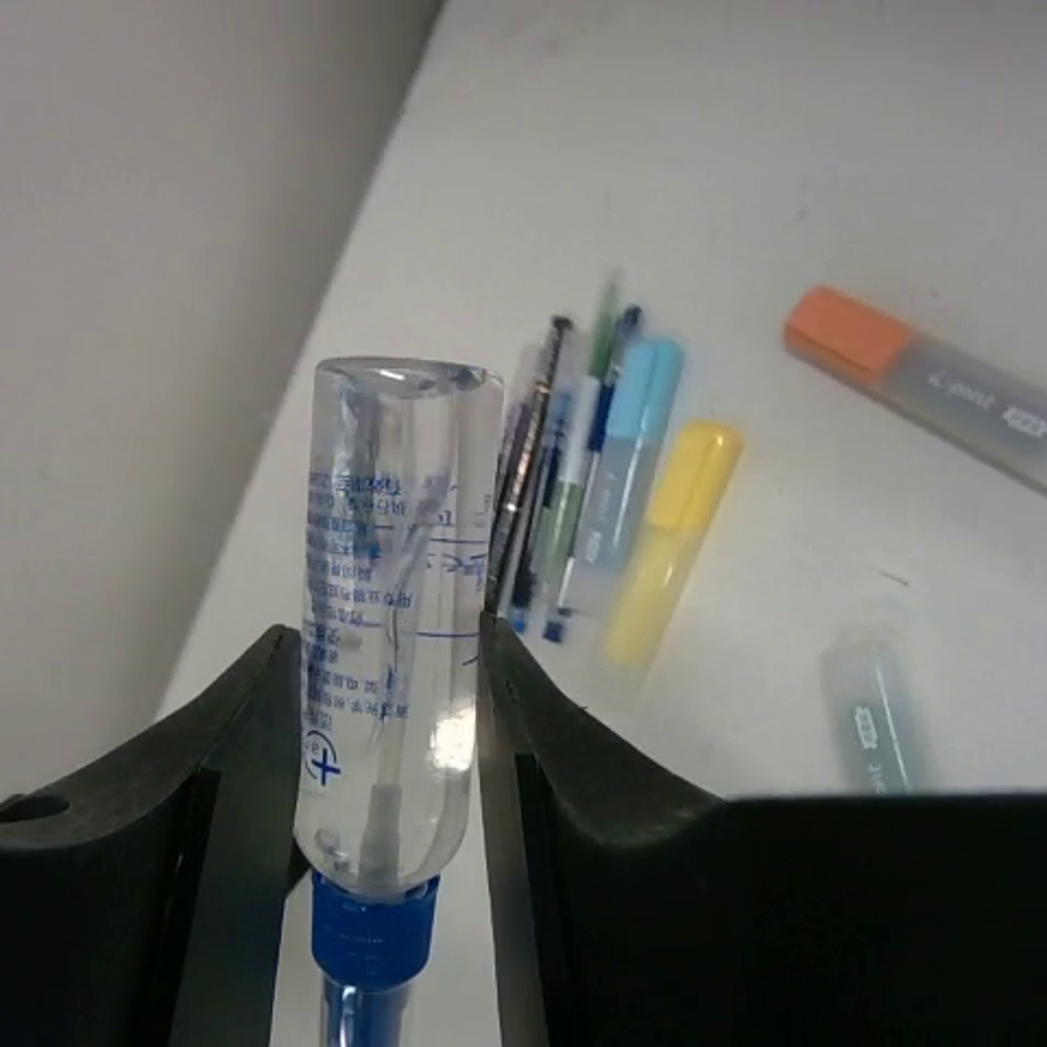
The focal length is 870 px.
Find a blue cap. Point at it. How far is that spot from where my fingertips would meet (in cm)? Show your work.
Where the fingertips would meet: at (392, 641), depth: about 14.9 cm
Blue cap: at (367, 943), depth: about 14.3 cm
Ahead = object depth - fingertip depth = 14.3 - 14.9 = -0.6 cm
Right of the fingertips: about -0.4 cm
Down from the fingertips: about 5.0 cm
Total distance = sqrt(ahead^2 + right^2 + down^2) = sqrt((-0.6)^2 + (-0.4)^2 + 5.0^2) = 5.1 cm
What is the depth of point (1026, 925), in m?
0.030
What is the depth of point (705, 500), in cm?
32.3
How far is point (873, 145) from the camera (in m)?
0.313
